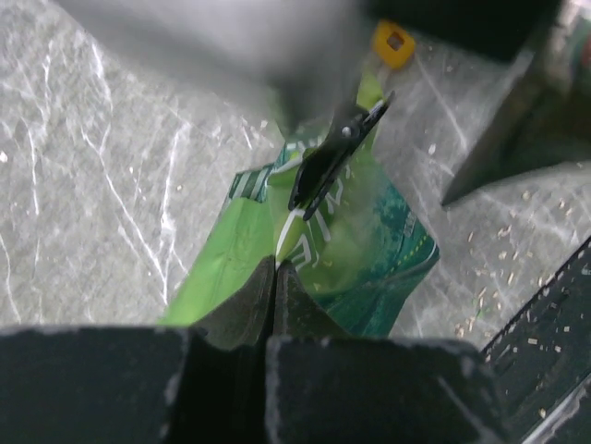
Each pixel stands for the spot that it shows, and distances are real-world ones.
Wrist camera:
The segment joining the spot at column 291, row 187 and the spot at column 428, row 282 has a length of 185 mm.
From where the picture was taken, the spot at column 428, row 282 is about 288 mm away.
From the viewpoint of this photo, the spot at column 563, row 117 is 97 mm away.
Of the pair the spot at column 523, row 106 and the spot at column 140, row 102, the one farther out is the spot at column 140, row 102.
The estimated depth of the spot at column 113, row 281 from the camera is 325 mm.
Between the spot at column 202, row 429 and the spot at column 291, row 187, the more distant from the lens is the spot at column 291, row 187.
